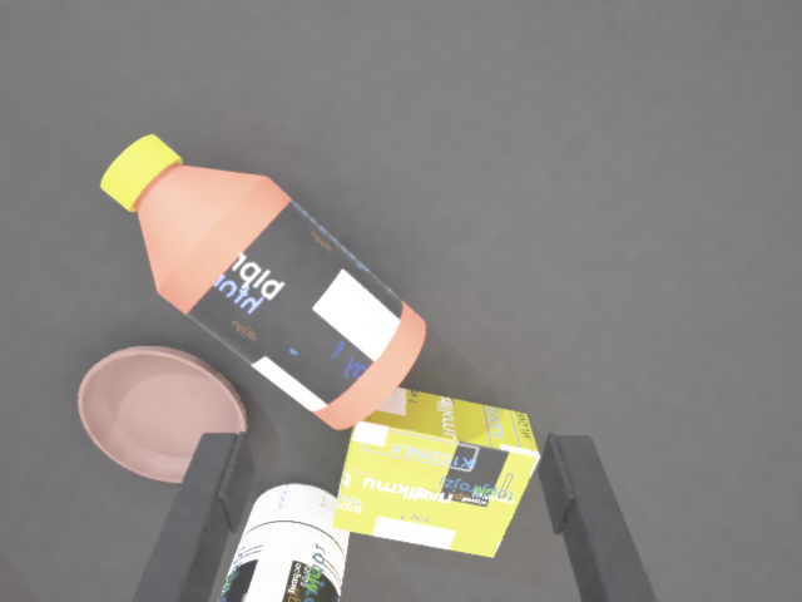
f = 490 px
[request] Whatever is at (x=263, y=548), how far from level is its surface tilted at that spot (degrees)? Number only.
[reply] 90
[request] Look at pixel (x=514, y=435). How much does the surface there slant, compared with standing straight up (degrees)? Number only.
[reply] 0
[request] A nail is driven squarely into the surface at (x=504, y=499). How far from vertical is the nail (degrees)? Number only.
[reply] 0
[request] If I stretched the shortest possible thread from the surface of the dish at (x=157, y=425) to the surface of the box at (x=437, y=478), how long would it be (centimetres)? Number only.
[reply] 6
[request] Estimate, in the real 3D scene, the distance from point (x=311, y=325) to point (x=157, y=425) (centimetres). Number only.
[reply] 17
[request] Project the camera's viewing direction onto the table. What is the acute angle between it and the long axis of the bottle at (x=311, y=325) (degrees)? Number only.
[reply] 49
